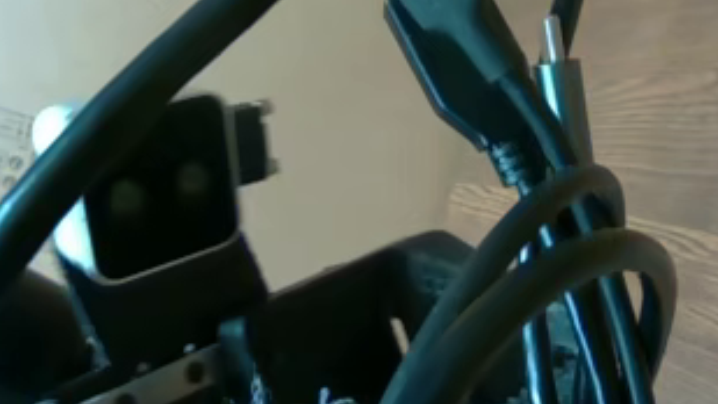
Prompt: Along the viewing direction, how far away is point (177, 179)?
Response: Roughly 19.1 centimeters.

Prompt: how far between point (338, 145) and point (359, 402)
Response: Roughly 78.7 centimeters.

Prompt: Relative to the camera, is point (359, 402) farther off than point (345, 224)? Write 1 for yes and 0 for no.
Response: 0

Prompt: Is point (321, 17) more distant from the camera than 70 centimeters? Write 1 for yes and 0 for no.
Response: 1

